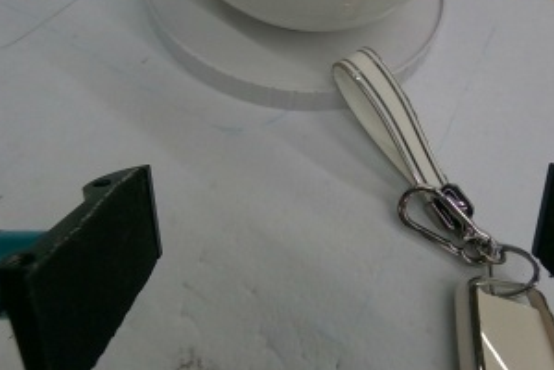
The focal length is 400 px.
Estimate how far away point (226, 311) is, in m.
0.153
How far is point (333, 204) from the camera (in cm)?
17.7
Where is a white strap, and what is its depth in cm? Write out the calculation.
Location: (372, 91)
Edge pixels: (348, 57), (436, 185)
Size in pixels = √((436 − 348)² + (185 − 57)²) = 155 px
Real size ≈ 6.7 cm
Distance = focal length × real size ÷ size in pixels = 400 × 6.7 ÷ 155 = 17.3 cm
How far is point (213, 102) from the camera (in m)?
0.193
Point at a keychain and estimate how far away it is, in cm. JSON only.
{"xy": [510, 345], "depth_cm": 15.0}
